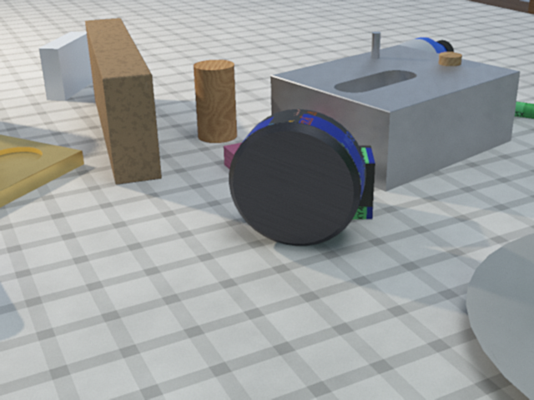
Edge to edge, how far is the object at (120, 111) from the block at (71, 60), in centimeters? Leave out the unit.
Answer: 3.3
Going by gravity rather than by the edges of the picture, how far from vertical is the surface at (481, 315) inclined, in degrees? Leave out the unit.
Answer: 80
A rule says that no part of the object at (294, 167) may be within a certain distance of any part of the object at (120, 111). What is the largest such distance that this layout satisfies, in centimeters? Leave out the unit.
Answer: 10.3
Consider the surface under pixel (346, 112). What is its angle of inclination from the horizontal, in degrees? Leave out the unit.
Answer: 90
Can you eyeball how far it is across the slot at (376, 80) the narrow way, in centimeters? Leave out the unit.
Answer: 3.2
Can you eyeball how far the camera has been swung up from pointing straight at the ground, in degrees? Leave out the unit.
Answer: 65
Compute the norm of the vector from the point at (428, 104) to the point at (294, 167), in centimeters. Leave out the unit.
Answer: 15.4
